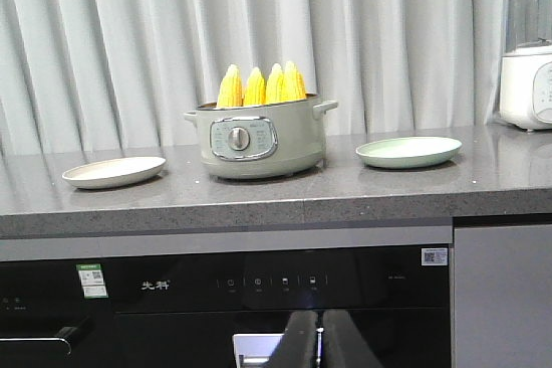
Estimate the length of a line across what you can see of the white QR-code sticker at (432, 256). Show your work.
Physical size: about 3.9 cm
Edge pixels: (422, 256), (447, 256)
Apparent size = 447 - 422 = 25 px
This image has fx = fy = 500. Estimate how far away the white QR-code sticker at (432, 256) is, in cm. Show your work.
Depth = focal length * physical size / apparent size = 500 * 3.9 / 25 = 78.0 cm
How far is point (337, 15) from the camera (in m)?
1.278
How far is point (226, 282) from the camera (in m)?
0.850
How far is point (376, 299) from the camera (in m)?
0.827
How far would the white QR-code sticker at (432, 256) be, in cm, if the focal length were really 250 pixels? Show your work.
Depth = focal length * physical size / apparent size = 250 * 3.9 / 25 = 39.0 cm
